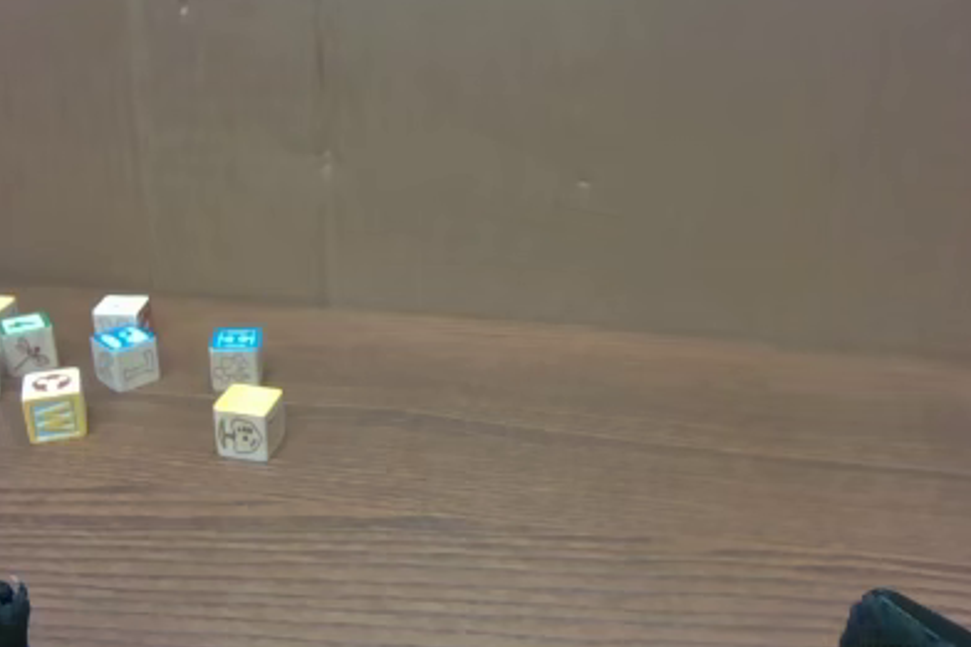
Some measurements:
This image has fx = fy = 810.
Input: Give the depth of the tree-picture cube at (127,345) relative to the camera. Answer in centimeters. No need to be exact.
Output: About 50 cm
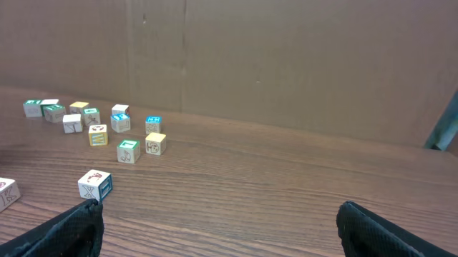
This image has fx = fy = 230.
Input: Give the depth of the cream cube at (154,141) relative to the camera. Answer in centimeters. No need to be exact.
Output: About 43 cm
